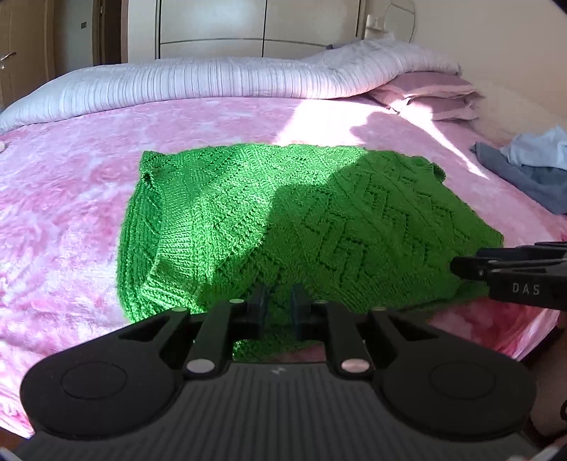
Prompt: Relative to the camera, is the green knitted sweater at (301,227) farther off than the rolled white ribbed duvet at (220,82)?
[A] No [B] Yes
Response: A

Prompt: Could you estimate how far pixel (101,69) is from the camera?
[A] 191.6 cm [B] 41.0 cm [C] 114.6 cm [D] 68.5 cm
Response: D

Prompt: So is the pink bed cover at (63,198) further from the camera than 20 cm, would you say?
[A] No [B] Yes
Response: B

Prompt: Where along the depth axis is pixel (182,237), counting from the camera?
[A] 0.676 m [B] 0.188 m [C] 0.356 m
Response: B

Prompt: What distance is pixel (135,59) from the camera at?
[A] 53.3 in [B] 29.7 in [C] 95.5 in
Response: A

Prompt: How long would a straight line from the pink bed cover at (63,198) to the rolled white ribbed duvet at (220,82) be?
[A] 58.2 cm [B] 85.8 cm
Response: A

